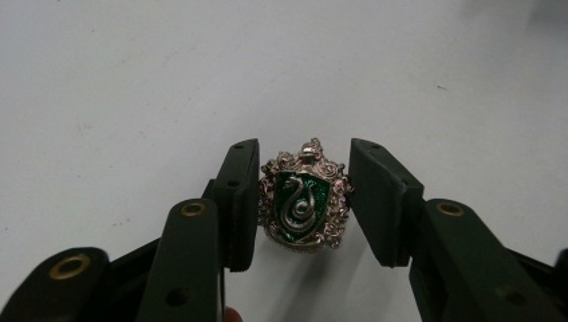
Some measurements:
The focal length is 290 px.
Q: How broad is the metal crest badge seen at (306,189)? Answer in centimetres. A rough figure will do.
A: 3cm
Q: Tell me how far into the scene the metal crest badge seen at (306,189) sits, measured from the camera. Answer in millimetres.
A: 90mm
